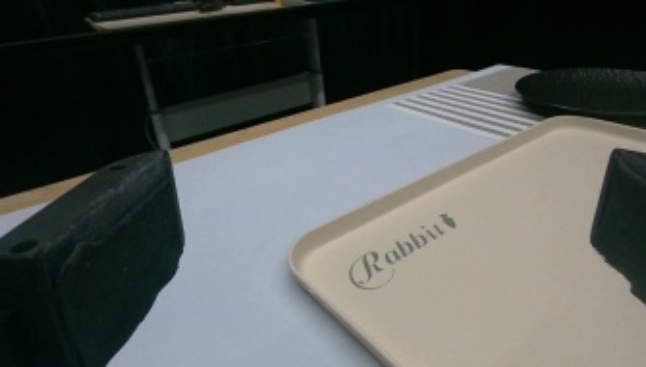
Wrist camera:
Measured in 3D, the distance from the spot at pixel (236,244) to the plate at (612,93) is 52.4 cm.
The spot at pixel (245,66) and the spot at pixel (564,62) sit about 124.7 cm from each other.
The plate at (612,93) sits 52.7 cm from the camera.
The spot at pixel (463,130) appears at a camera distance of 48.4 cm.
